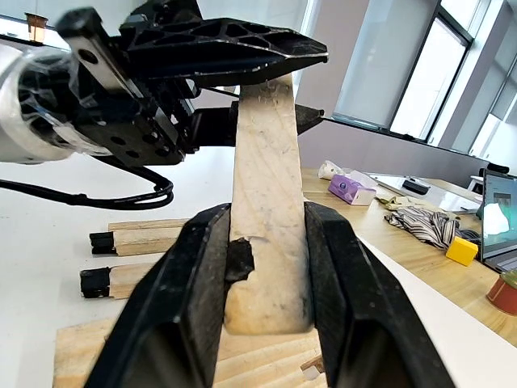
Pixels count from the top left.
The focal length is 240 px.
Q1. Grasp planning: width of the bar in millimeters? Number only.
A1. 28

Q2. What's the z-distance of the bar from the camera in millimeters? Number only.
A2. 102

